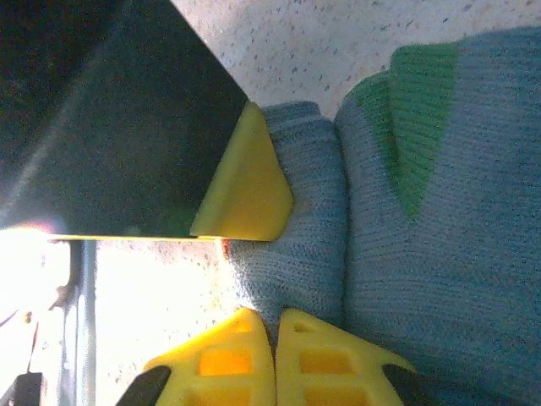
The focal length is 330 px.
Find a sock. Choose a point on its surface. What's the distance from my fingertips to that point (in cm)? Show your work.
Where the fingertips would meet: at (276, 329), depth ≈ 9.3 cm
Sock: at (440, 130), depth ≈ 7.7 cm
Ahead = object depth − fingertip depth = 7.7 − 9.3 = -1.6 cm
Right of the fingertips ≈ 3.8 cm
Down from the fingertips ≈ -5.2 cm
Straight-line distance = √(ahead² + right² + down²) = √((-1.6)² + 3.8² + (-5.2)²) = 6.6 cm
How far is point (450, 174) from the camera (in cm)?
7.5
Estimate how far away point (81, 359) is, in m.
0.244
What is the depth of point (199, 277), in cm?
16.0
